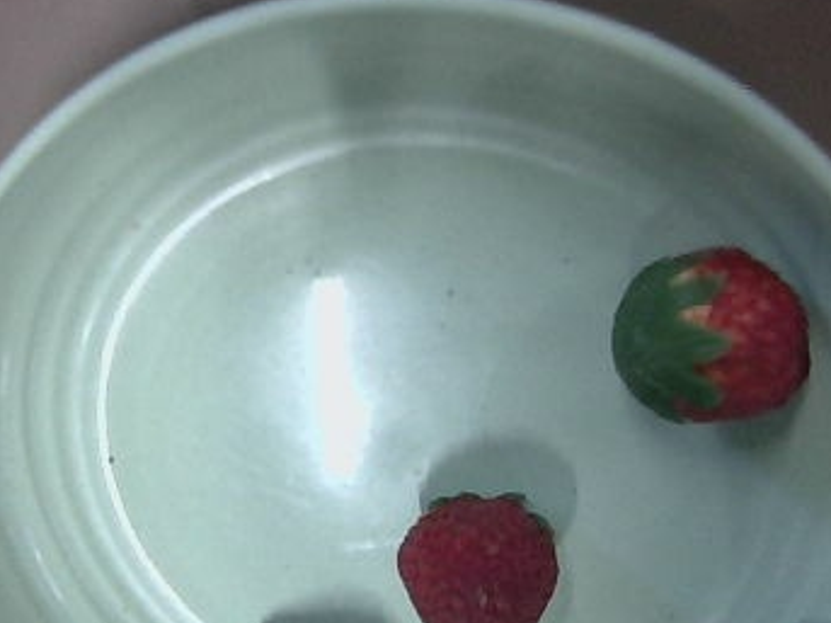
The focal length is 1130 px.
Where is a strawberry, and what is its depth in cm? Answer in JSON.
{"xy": [708, 323], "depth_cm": 18.8}
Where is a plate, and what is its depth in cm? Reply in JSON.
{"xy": [287, 287], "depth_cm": 21.8}
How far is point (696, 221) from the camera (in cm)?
19.5
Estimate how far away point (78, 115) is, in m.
0.19
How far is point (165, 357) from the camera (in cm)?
22.9
